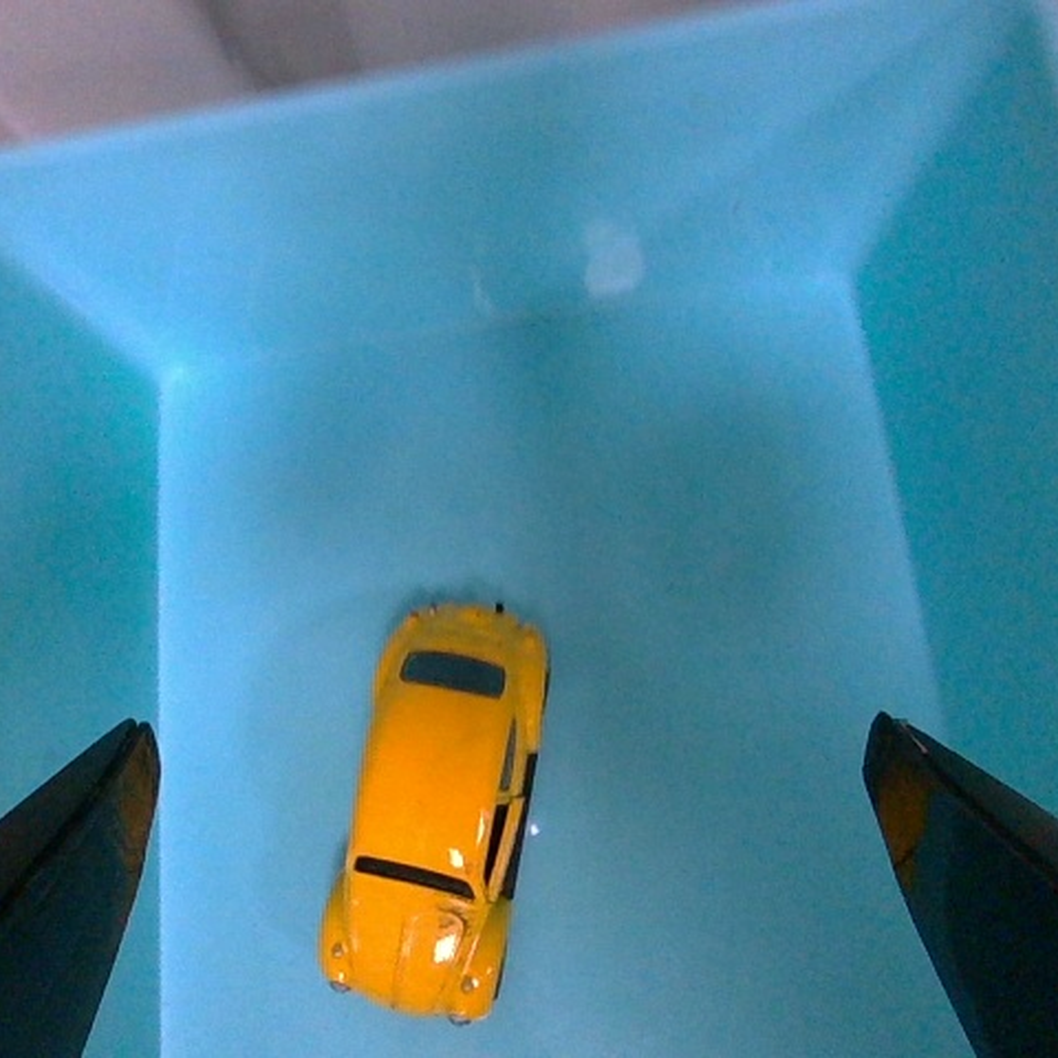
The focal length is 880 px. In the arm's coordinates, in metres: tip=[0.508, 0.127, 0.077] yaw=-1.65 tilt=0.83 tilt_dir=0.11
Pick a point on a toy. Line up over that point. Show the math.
Toy: pixel (439, 836)
Going straight down, the gripper lands at: (544, 769)
Error right in the image ≈ -0.023 m
Error up in the image ≈ -0.016 m
Image right, in the arm's axes = (cos(yaw), sin(yaw)) = (cos(-1.65), sin(-1.65)) = (-0.079, -0.997)
Image up, in the arm's axes = (-sin(yaw), cos(yaw)) = (0.997, -0.079)
Move = error right · image right + error up · image up = -0.023 · (-0.079, -0.997) + (-0.016) · (0.997, -0.079) = (-0.014, 0.024) m
New position = tip + move = (0.508, 0.127) + (-0.014, 0.024) = (0.494, 0.151) m
Distance to move = √((-0.014)² + 0.024²) = 0.028 m
Lined up already (within 0.02 m)? 0.028 ≥ 0.02, so no
